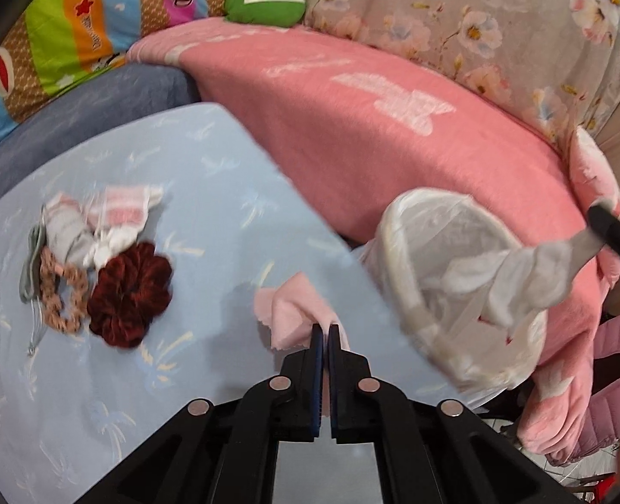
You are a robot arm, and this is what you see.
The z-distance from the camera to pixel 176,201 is 248 mm.
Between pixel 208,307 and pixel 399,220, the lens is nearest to pixel 208,307.
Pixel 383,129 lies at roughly 349 mm from the camera.
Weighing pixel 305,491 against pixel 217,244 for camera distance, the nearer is pixel 305,491.
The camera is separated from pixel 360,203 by 432 mm.
